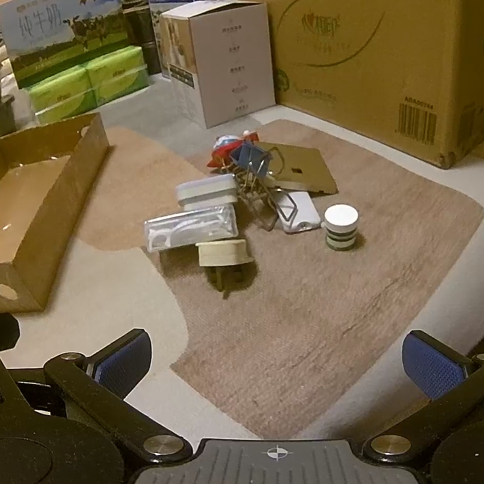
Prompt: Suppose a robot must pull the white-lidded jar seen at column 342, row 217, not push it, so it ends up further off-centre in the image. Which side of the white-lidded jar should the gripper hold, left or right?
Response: right

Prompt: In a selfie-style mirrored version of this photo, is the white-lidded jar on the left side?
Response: yes

